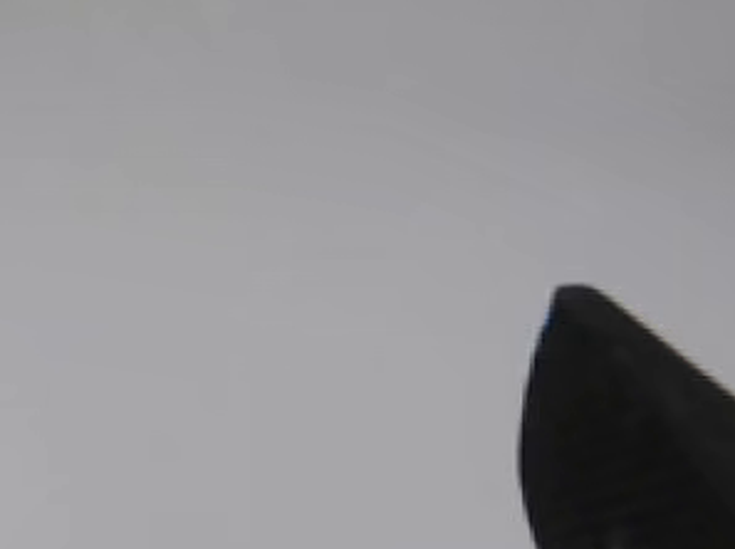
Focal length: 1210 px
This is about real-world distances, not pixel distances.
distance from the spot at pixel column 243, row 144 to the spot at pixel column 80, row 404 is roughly 4 in
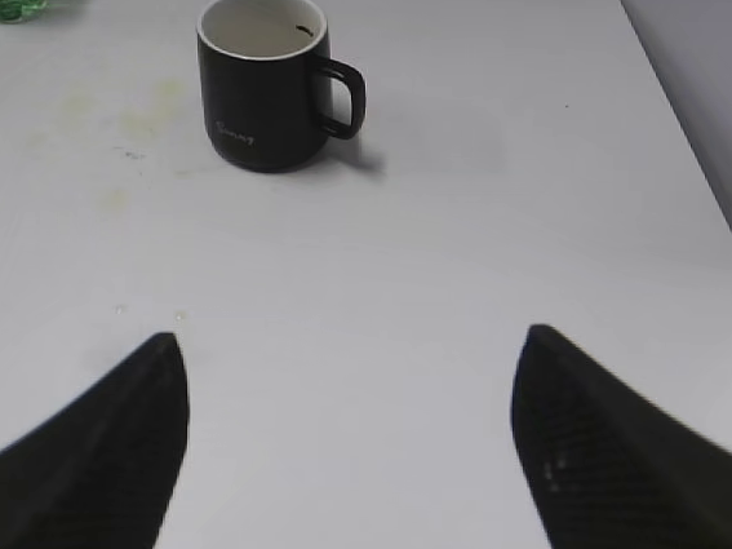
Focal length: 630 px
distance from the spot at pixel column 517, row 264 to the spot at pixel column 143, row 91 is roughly 12 in
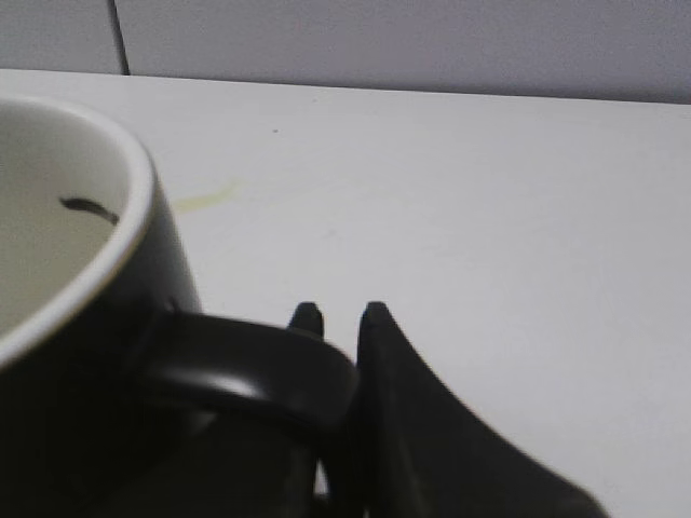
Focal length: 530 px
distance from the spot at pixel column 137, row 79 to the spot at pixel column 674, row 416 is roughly 12 in
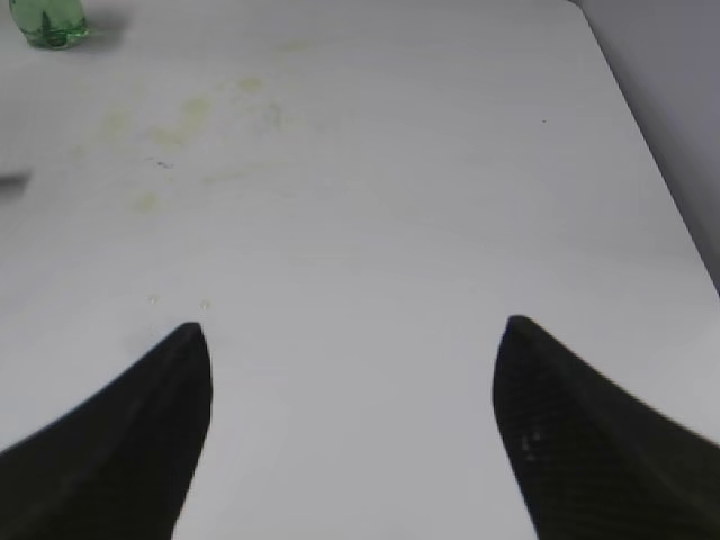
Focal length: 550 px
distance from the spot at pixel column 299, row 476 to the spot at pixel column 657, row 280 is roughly 11 in
